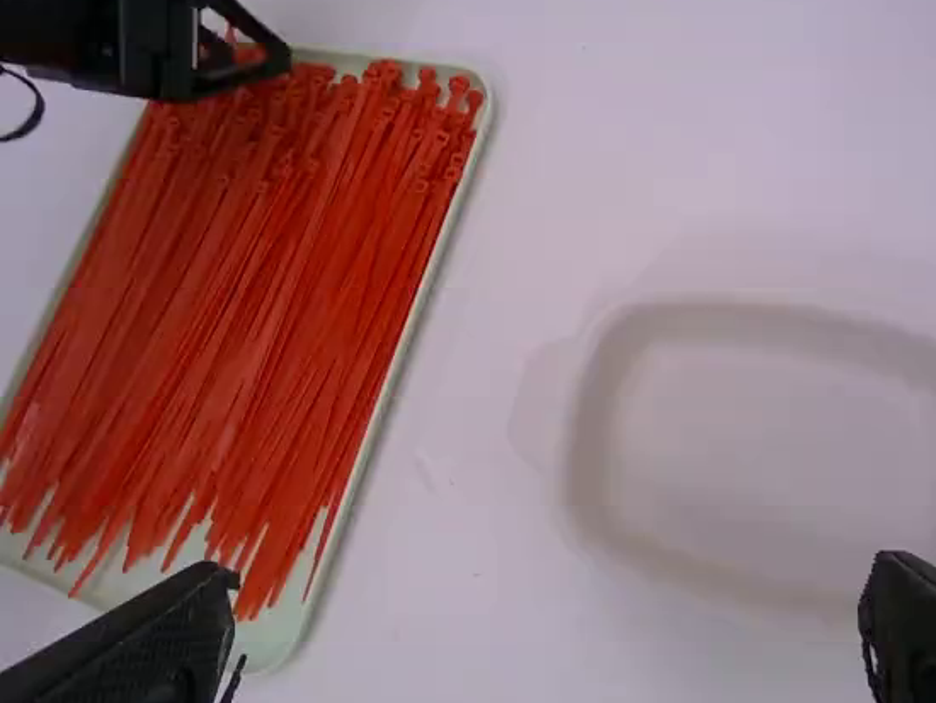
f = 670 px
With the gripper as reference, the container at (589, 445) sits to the right.
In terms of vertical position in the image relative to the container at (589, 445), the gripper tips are further down.
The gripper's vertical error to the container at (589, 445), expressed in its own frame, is 11.7 cm down.
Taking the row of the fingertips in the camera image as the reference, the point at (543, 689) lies below it.
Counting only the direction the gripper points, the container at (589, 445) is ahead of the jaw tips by 21.2 cm.
